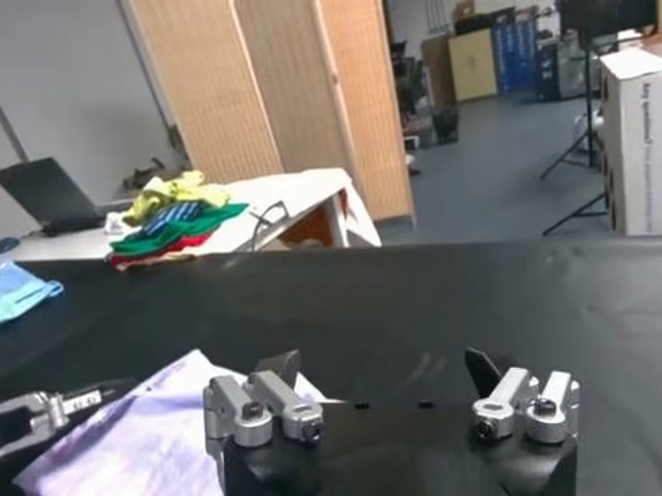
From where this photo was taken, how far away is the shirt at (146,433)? 0.37 m
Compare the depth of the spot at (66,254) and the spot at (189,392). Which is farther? the spot at (66,254)
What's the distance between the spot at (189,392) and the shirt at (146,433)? 0.06 m
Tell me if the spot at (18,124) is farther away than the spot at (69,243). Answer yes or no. yes
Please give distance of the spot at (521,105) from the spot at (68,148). 5.09 m
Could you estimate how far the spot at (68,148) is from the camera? 3.69 m
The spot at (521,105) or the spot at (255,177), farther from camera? the spot at (521,105)
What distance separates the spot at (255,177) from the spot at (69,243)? 1.30 m
